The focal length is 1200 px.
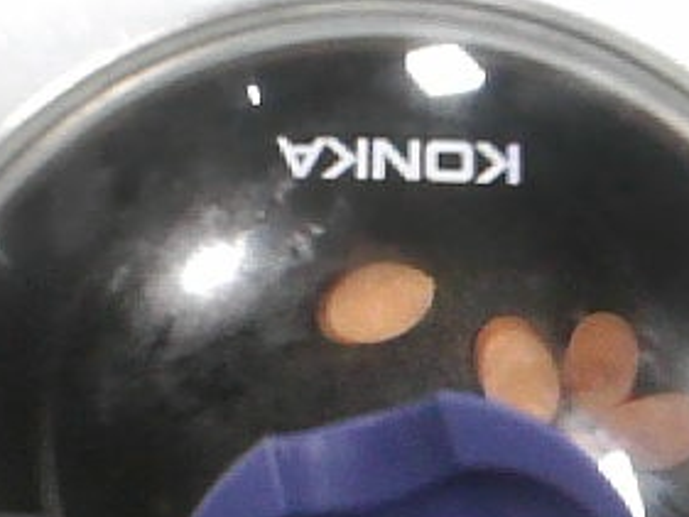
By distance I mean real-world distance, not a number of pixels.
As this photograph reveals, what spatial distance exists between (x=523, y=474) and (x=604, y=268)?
0.120m

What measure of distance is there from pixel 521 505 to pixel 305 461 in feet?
0.087

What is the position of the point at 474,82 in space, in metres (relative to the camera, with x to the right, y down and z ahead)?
(0.022, -0.029, 0.200)

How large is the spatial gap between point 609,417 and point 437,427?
0.127 meters

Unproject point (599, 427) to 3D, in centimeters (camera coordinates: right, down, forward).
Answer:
(5.6, 3.7, 25.8)

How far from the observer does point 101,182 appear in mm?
198

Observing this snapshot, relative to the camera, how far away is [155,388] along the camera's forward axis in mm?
264

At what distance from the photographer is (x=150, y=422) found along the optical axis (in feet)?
0.874

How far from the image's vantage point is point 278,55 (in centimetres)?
18.7

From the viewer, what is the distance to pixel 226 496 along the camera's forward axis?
0.142 metres

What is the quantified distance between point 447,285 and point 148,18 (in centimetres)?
9.0

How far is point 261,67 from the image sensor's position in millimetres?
188

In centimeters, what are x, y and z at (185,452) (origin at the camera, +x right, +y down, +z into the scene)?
(-3.6, 4.4, 27.0)

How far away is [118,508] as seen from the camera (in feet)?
0.870

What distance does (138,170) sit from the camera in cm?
20.2

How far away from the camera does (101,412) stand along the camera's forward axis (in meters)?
0.258

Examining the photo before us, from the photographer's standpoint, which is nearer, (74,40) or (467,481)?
(467,481)

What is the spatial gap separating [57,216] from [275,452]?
0.244 ft
